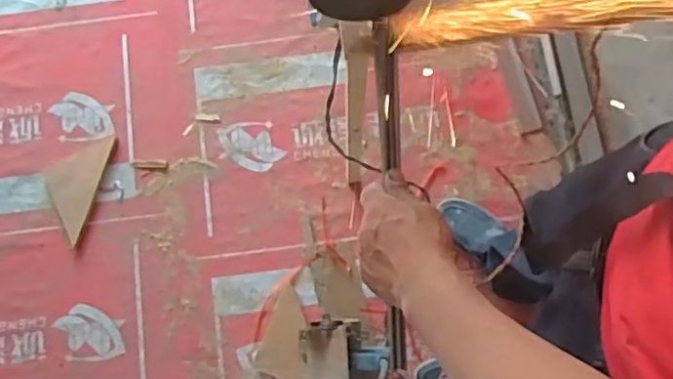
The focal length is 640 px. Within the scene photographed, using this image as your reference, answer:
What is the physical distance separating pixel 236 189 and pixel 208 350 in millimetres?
357

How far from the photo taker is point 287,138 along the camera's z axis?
1.48m

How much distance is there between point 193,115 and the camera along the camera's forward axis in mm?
1473

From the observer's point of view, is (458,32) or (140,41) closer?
(458,32)

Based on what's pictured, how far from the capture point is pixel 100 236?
1.40 m

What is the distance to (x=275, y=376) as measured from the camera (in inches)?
52.77

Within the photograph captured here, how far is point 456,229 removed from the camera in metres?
1.39

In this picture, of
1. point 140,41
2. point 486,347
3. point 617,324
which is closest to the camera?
point 486,347

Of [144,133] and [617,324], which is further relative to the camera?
[144,133]

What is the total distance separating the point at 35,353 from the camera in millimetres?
1334

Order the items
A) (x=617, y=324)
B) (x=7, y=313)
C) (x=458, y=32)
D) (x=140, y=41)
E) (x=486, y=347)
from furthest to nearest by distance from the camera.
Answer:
(x=140, y=41) > (x=7, y=313) > (x=458, y=32) > (x=617, y=324) > (x=486, y=347)

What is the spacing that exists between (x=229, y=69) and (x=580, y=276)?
1099 mm

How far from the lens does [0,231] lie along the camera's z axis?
1.39 metres

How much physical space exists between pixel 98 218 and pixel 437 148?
0.78m

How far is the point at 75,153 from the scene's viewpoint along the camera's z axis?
1438mm

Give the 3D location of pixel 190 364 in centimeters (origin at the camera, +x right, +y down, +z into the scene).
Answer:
(-31.0, 37.2, 135.2)

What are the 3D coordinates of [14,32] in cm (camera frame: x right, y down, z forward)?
(-75.6, -36.7, 149.4)

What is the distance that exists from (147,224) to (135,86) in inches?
12.89

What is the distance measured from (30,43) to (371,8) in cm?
116.8

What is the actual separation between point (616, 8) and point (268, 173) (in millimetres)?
973

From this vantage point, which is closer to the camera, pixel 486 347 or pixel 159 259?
pixel 486 347

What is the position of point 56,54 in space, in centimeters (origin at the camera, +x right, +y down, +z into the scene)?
(-65.7, -31.6, 149.2)

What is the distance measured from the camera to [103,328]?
1355 millimetres
